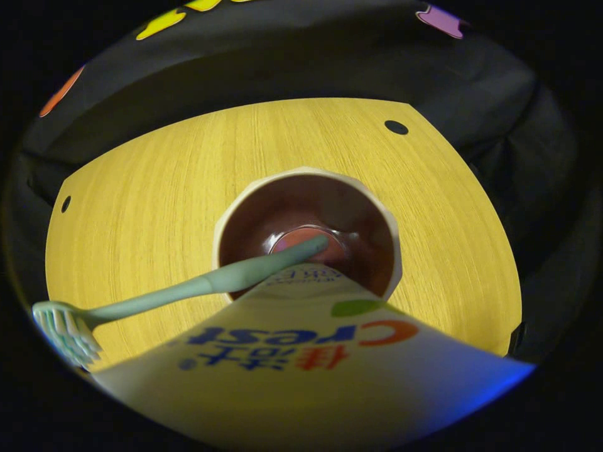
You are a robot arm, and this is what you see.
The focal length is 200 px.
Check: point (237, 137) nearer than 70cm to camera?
Yes.
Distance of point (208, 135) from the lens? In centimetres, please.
30.1cm.
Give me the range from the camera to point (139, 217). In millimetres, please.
246mm.
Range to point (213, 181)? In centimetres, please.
26.5cm.
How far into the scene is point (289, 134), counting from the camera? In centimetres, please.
29.7cm.
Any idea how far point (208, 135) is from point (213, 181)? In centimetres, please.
12.5cm.
